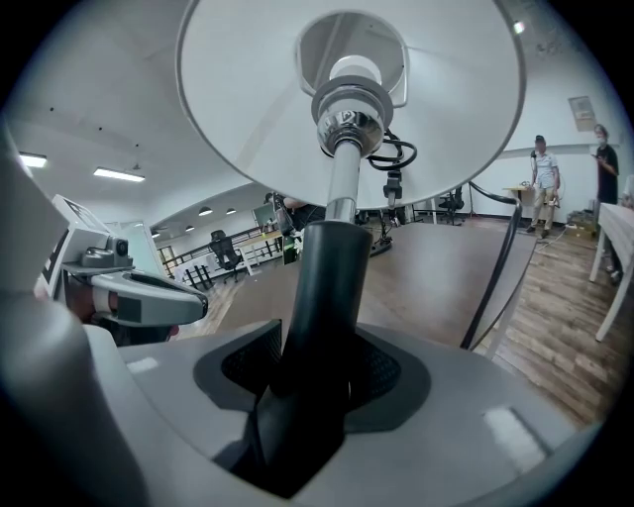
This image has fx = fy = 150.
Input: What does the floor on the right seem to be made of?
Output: It seems to be made of wood or wood-look planks.
Input: closer one? pixel (364, 294) / the stem at (331, 286)
Answer in a sentence.
Output: Measured from the camera, the closer of pixel (364, 294) and the stem at (331, 286) is the stem at (331, 286).
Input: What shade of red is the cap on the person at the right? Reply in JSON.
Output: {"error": "the cap is not red", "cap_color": "dark"}
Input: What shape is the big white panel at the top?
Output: It is round, like a disc, with an opening near its middle.
